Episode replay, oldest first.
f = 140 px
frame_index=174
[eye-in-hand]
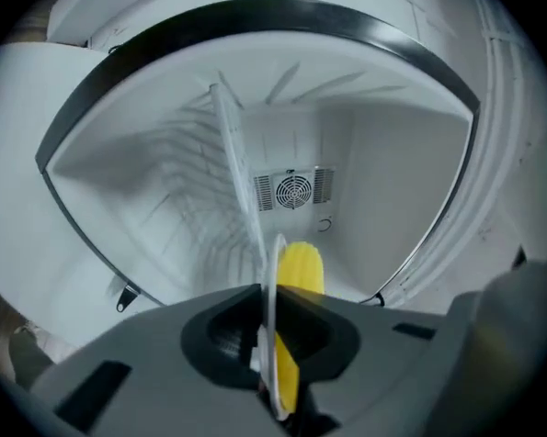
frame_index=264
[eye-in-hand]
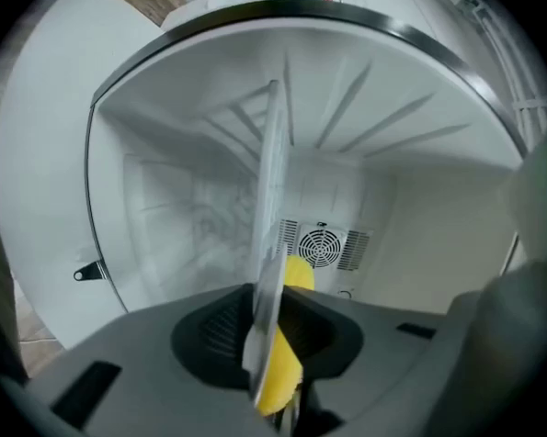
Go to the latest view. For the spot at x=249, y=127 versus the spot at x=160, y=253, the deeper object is the spot at x=160, y=253.
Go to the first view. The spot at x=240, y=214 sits 33 cm from the camera.
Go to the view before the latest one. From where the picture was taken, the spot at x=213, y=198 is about 30 cm away.
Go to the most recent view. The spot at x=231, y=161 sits 25 cm from the camera.
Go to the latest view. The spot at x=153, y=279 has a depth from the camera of 17 cm.
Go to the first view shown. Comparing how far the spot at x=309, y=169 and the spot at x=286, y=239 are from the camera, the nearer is the spot at x=309, y=169.
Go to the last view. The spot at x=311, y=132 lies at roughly 14 cm from the camera.
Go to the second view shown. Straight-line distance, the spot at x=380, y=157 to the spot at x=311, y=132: 11 cm.
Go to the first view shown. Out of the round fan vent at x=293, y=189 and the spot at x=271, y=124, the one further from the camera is the round fan vent at x=293, y=189.
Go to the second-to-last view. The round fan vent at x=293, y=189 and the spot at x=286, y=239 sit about 17 cm from each other.
